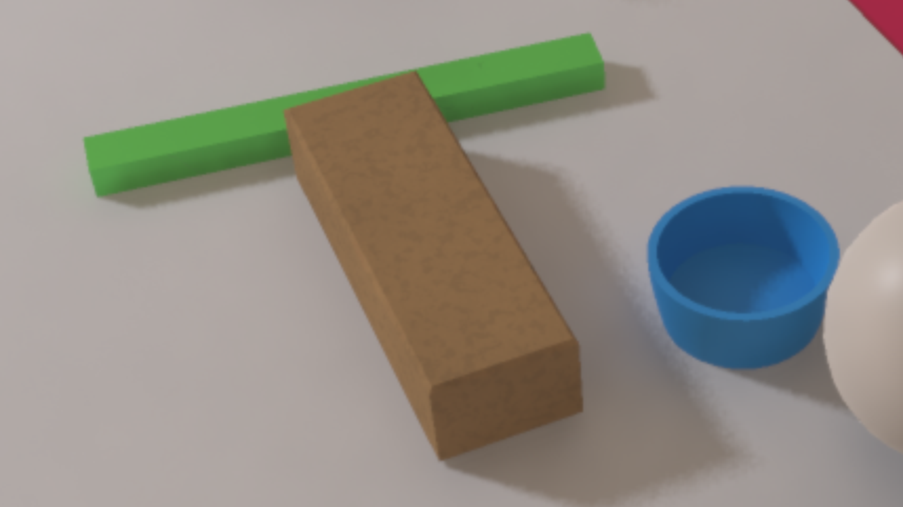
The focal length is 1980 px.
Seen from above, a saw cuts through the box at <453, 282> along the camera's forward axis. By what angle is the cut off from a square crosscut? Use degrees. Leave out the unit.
69
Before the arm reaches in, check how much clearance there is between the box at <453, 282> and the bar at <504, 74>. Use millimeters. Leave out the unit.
4
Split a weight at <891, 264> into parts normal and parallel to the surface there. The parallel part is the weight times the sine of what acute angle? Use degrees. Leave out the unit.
37
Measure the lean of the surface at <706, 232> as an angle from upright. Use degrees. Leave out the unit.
10
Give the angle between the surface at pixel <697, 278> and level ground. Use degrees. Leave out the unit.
0
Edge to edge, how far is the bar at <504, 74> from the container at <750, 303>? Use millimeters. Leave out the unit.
48
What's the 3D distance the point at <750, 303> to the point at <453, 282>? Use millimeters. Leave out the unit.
50
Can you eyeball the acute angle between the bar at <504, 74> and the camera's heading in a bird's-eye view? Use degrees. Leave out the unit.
82
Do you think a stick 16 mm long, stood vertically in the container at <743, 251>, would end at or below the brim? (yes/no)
no
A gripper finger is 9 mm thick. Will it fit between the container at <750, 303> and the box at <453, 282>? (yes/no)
yes
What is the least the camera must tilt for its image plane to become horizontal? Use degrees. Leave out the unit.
46
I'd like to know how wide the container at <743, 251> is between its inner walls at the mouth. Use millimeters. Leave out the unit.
28
